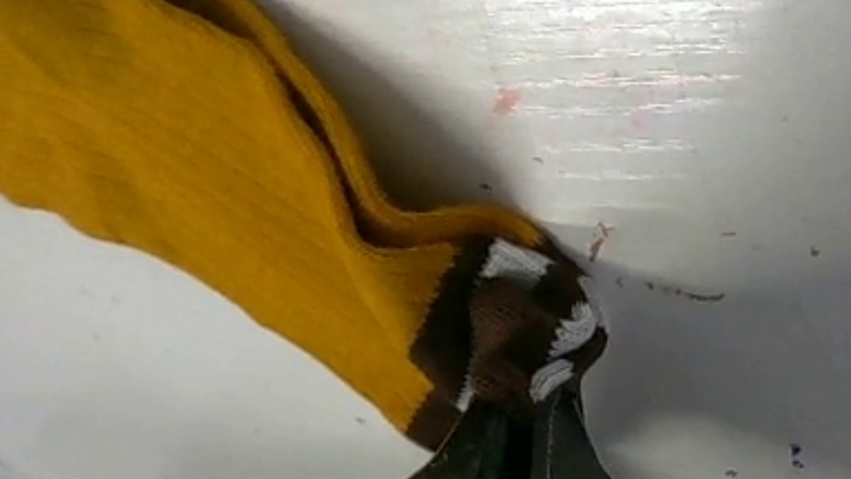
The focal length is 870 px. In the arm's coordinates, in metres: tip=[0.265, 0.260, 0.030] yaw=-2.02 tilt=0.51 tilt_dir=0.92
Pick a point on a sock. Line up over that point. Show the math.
Sock: pixel (36, 60)
Where the gripper would land: (578, 338)
Offset right in the picture ≈ -0.106 m
Offset up in the picture ≈ 0.038 m
Picture right, in the arm's axes = (cos(yaw), sin(yaw)) = (cos(-2.02), sin(-2.02)) = (-0.434, -0.901)
Picture up, in the arm's axes = (-sin(yaw), cos(yaw)) = (0.901, -0.434)
Move = offset right × picture right + offset up × picture up = -0.106 × (-0.434, -0.901) + 0.038 × (0.901, -0.434) = (0.080, 0.079) m
Goal = tip + move = (0.265, 0.260) + (0.080, 0.079) = (0.345, 0.339) m
Distance to move = √(0.080² + 0.079²) = 0.112 m
Lined up to begin with (within 0.02 m)? 0.112 ≥ 0.02, so no
